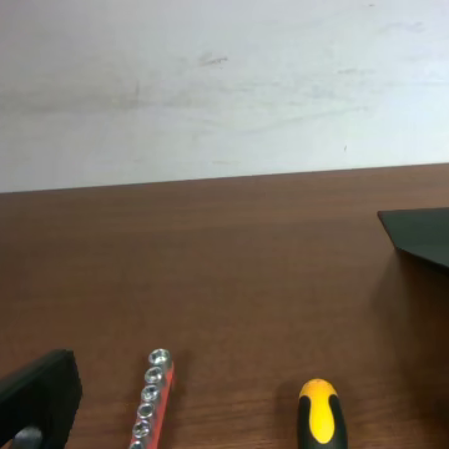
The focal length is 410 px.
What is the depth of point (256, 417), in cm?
27.0
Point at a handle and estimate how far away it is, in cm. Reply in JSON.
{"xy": [319, 418], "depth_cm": 23.3}
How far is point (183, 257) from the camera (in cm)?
43.4
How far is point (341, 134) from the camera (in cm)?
58.9
